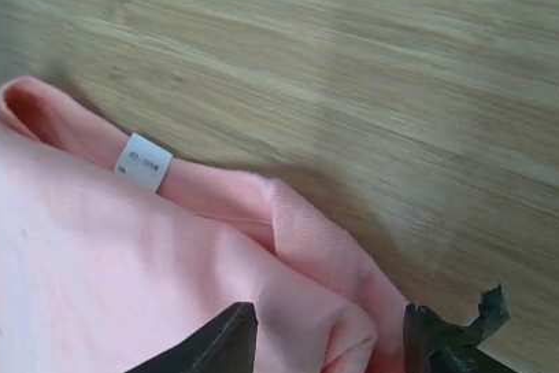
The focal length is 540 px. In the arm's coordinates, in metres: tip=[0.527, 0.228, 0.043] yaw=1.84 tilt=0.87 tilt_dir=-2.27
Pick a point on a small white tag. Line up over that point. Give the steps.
Small white tag: pixel (141, 161)
Going straight down, the gripper lands at: (327, 315)
Error right in the image ≈ -0.098 m
Error up in the image ≈ 0.040 m
Image right, in the arm's axes = (cos(yaw), sin(yaw)) = (cos(1.84), sin(1.84)) = (-0.266, 0.964)
Image up, in the arm's axes = (-sin(yaw), cos(yaw)) = (-0.964, -0.266)
Move = error right × image right + error up × image up = -0.098 × (-0.266, 0.964) + 0.040 × (-0.964, -0.266) = (-0.012, -0.105) m
Goal = tip + move = (0.527, 0.228) + (-0.012, -0.105) = (0.515, 0.123) m
Distance to move = √((-0.012)² + (-0.105)²) = 0.106 m
Lined up before the move (within 0.02 m)? 0.106 ≥ 0.02, so no
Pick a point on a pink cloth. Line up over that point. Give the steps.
Pink cloth: pixel (87, 272)
Going straight down, the gripper lands at: (327, 315)
Error right in the image ≈ -0.102 m
Error up in the image ≈ 0.000 m
Image right, in the arm's axes = (cos(yaw), sin(yaw)) = (cos(1.84), sin(1.84)) = (-0.266, 0.964)
Image up, in the arm's axes = (-sin(yaw), cos(yaw)) = (-0.964, -0.266)
Move = error right × image right + error up × image up = -0.102 × (-0.266, 0.964) + 0.000 × (-0.964, -0.266) = (0.027, -0.098) m
Goal = tip + move = (0.527, 0.228) + (0.027, -0.098) = (0.554, 0.130) m
Distance to move = √(0.027² + (-0.098)²) = 0.102 m
Lined up before the move (within 0.02 m)? 0.102 ≥ 0.02, so no
